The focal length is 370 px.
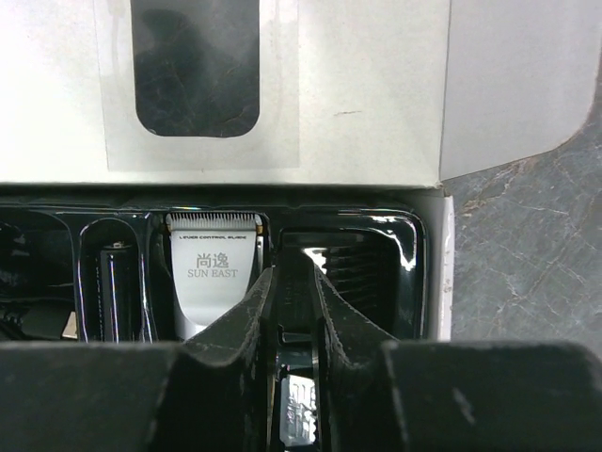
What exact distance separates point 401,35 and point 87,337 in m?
0.174

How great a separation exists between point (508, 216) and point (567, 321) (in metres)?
0.077

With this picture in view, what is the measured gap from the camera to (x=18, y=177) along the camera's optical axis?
0.134 metres

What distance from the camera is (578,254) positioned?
0.216 m

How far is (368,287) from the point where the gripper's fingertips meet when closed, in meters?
0.033

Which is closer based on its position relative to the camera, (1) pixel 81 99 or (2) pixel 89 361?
(2) pixel 89 361

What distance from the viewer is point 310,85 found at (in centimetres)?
13.5

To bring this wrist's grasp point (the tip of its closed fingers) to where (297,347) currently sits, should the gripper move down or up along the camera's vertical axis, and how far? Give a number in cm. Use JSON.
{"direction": "down", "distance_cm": 3.1}

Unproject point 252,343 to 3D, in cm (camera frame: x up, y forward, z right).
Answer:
(-2.5, 8.0, -1.0)

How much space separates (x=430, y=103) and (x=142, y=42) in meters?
0.107

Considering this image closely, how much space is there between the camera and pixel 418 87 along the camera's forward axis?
0.449 feet

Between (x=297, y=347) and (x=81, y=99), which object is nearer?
(x=81, y=99)

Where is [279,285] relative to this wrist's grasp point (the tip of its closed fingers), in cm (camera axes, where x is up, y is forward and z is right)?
(-0.5, 1.0, -0.6)

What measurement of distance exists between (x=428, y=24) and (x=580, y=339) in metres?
0.209

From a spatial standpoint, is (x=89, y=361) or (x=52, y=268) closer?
(x=89, y=361)

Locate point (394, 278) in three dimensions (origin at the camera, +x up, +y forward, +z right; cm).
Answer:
(-2.2, 15.7, 4.1)

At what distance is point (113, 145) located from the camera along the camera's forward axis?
0.134m

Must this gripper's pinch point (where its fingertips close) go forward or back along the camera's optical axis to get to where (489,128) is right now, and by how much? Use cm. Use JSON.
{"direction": "back", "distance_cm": 3.0}

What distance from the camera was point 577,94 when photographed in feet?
0.303

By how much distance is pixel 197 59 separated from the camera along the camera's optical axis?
131 mm

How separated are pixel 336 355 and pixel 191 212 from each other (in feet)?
0.352

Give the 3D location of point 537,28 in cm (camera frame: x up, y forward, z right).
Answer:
(5.5, 10.2, 6.7)

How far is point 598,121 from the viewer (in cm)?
20.7

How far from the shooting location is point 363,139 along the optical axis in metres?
0.139

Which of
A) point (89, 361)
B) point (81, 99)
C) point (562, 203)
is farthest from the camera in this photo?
point (562, 203)

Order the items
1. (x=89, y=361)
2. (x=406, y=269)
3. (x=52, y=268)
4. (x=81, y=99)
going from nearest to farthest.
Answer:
(x=89, y=361), (x=81, y=99), (x=406, y=269), (x=52, y=268)

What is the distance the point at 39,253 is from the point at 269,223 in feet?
0.428
